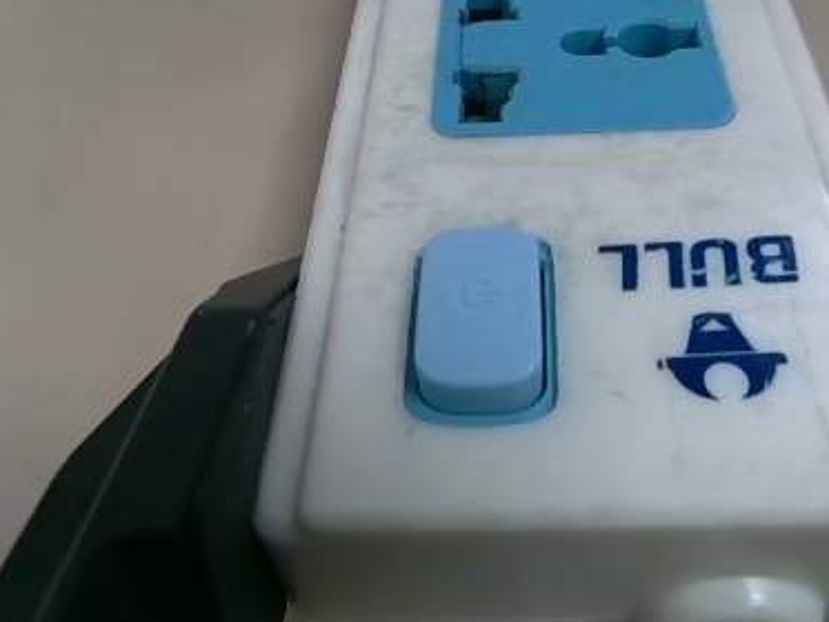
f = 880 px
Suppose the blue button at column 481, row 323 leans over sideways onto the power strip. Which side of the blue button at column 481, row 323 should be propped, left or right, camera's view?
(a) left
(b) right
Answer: b
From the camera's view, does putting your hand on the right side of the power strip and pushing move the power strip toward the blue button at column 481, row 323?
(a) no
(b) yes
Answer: b
